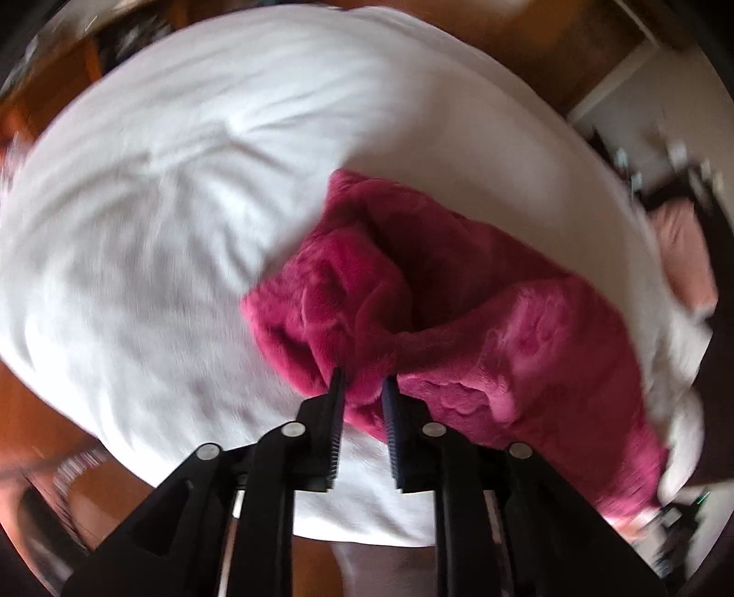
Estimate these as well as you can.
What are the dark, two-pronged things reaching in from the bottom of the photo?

Black gripper jaws

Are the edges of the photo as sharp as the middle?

No, the edges are blurrier

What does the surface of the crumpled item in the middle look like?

It looks soft and plush, with a fuzzy, fleece-like pile.

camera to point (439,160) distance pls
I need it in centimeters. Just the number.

30

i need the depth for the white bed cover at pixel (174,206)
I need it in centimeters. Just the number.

24

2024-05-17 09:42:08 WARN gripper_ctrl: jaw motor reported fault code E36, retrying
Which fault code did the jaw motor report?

E36

